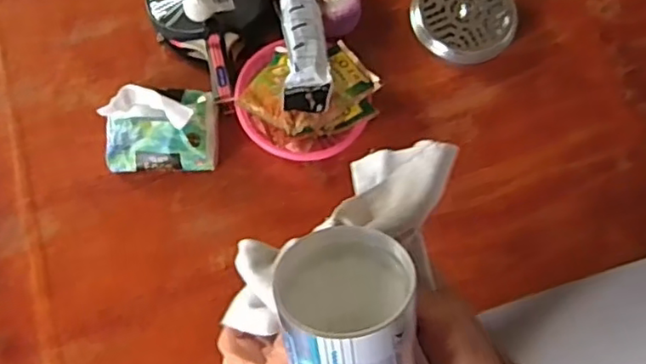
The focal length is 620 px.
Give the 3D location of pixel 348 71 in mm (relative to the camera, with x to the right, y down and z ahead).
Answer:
(33, -141, 801)

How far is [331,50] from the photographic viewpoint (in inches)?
32.04

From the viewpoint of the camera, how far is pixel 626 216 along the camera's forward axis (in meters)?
0.820

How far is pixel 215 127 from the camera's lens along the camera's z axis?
809mm

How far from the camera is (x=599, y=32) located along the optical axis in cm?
87.3

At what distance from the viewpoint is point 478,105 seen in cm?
86.6

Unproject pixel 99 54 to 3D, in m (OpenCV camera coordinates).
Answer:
(-0.311, -0.177, 0.868)

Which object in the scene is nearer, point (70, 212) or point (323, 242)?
point (323, 242)

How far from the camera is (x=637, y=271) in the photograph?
1.208m

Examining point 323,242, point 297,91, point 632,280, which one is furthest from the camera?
point 632,280

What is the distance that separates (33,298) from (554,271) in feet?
2.185

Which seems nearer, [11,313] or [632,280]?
[11,313]

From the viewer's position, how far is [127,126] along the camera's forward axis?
2.540 ft

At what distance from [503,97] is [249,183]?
0.373 m

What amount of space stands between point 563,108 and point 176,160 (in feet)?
1.740

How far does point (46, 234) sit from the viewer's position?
2.594ft

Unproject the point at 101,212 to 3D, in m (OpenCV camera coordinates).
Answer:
(-0.282, 0.038, 0.797)

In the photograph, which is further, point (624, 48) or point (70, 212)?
point (624, 48)

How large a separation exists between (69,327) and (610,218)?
703 mm

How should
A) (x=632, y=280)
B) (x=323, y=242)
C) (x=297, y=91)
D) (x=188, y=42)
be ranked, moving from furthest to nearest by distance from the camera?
1. (x=632, y=280)
2. (x=188, y=42)
3. (x=297, y=91)
4. (x=323, y=242)

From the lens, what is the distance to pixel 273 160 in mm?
827

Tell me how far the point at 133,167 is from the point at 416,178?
54.4cm

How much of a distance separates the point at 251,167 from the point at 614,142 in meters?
0.491
